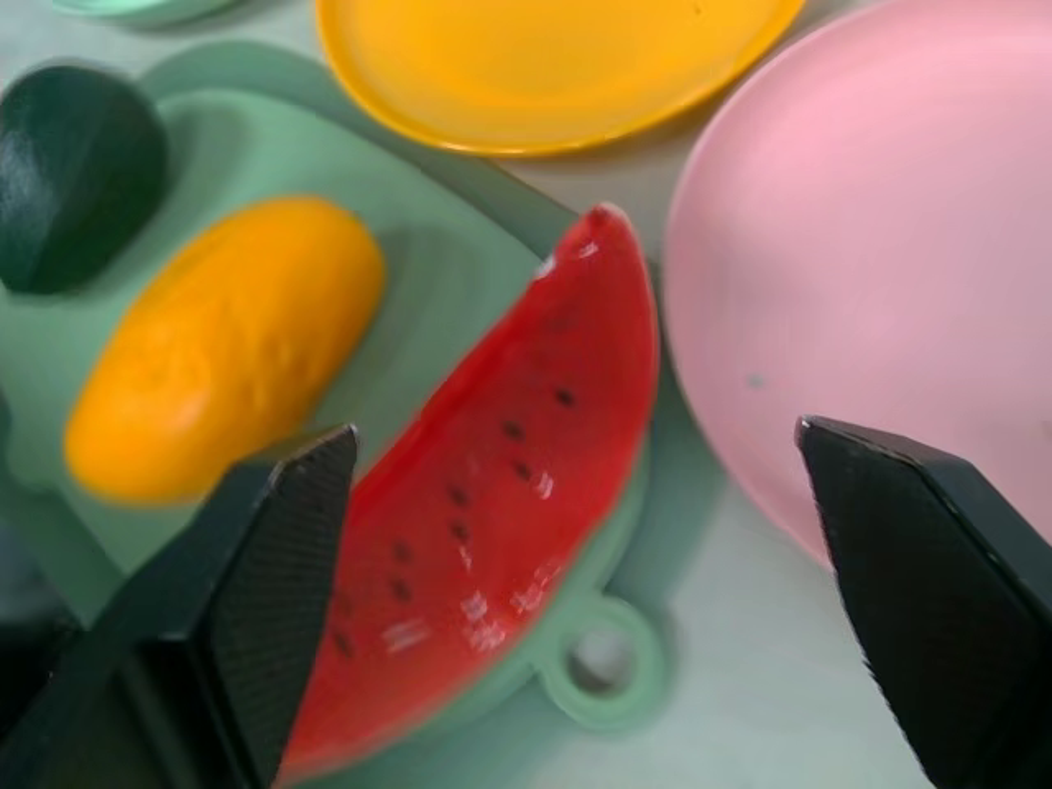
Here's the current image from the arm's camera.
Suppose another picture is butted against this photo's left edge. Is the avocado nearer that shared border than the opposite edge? yes
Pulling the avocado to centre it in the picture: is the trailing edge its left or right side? left
